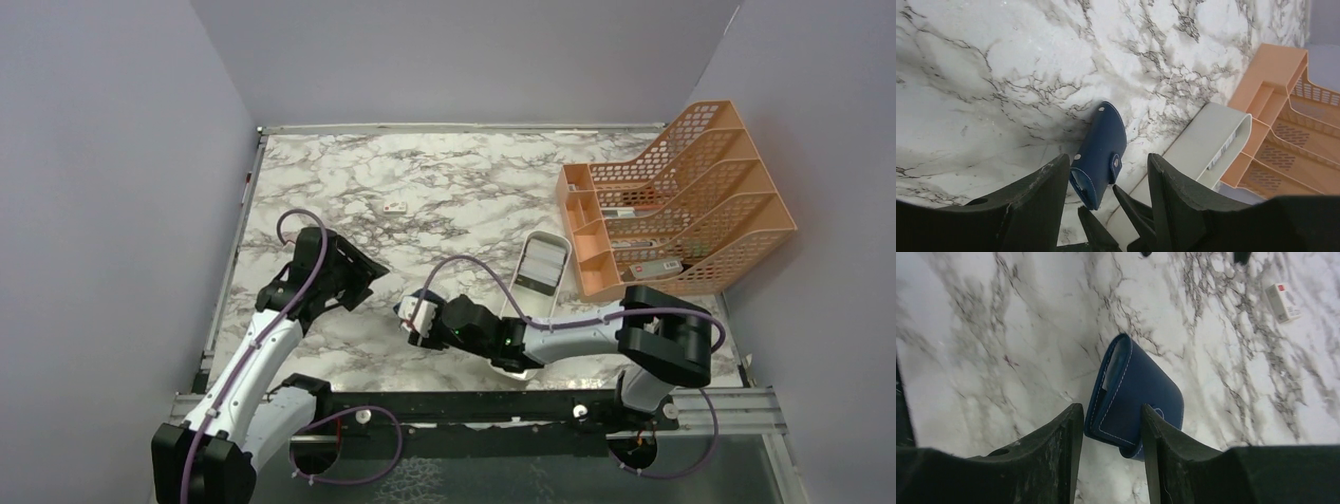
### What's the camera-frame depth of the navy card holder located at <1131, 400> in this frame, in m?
0.164m or so.

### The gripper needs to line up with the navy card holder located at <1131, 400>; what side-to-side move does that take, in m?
Close to 0.014m to the right.

